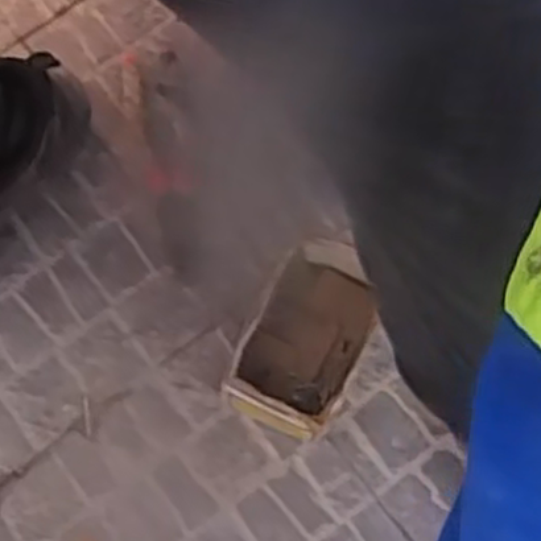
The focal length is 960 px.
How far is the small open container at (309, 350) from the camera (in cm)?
70.2
